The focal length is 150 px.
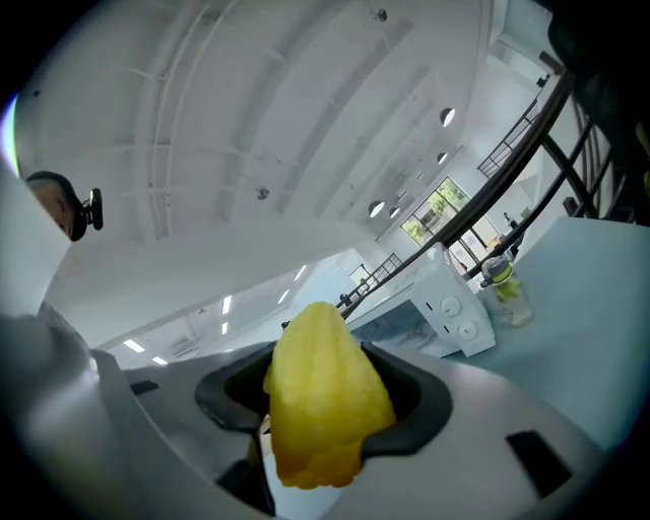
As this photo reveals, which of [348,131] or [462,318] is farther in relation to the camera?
[348,131]

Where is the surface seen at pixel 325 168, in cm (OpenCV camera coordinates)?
(1.4, -235.8, 341.1)

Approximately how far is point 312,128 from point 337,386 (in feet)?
11.745

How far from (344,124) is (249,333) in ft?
25.549

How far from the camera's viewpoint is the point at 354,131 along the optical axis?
2.925 metres

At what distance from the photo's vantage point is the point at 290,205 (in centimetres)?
368.0

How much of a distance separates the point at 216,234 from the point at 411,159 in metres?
6.813

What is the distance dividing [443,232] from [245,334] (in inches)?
285.35

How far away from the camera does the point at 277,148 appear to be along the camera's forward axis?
2.355 meters

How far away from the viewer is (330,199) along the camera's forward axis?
4.327m

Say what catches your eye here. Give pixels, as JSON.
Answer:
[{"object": "corn cob", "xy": [325, 396]}]

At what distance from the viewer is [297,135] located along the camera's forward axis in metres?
2.361

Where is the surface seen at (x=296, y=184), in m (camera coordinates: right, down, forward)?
(-0.644, -1.780, 3.170)

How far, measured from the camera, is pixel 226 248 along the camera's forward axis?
2364 mm

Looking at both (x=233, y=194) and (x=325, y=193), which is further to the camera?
(x=325, y=193)

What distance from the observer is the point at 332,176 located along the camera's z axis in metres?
3.754

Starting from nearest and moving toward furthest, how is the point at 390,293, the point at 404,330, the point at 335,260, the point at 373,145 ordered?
the point at 390,293
the point at 404,330
the point at 373,145
the point at 335,260

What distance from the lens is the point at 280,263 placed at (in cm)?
293.0
